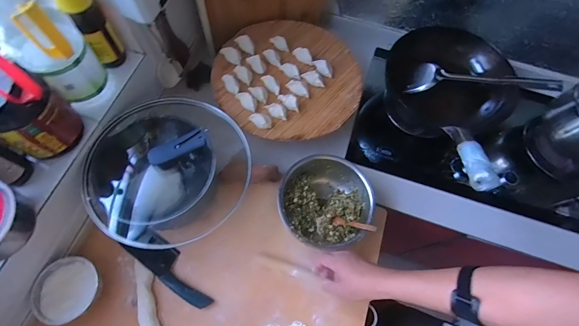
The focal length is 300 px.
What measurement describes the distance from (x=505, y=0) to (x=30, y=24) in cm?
103.7

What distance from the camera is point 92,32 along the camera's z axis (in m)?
0.57

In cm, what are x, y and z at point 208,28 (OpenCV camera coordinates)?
(-22.4, -37.3, 81.9)

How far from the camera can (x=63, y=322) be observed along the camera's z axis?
55.6cm

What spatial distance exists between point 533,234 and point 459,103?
37.7 centimetres

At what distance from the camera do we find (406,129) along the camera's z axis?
0.85 meters

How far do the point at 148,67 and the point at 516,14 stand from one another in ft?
3.19

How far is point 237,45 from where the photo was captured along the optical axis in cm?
79.2

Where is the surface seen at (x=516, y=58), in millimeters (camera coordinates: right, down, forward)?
(690, -316, 895)

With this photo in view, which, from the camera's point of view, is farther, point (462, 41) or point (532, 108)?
point (532, 108)

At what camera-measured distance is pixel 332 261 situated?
0.58 metres

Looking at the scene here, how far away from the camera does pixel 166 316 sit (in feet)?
1.98

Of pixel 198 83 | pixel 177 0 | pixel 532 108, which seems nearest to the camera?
pixel 177 0

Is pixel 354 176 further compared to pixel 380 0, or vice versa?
pixel 380 0

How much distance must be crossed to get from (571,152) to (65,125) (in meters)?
1.16

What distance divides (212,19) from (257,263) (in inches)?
25.36

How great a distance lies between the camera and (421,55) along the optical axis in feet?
2.54

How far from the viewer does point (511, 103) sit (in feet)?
2.43

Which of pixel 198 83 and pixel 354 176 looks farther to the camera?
pixel 198 83

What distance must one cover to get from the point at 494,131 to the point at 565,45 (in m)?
0.34

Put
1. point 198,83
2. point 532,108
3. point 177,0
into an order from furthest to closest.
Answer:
point 532,108 → point 198,83 → point 177,0

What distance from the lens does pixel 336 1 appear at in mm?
900

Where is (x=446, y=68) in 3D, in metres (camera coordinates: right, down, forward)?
(0.413, -0.249, 0.778)
